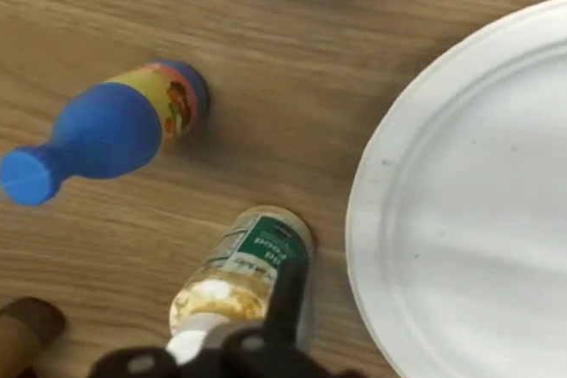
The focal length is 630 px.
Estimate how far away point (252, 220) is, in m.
0.28
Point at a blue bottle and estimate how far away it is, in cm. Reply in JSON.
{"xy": [144, 107], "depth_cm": 22.5}
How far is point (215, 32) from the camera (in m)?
0.27
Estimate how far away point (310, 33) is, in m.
0.26
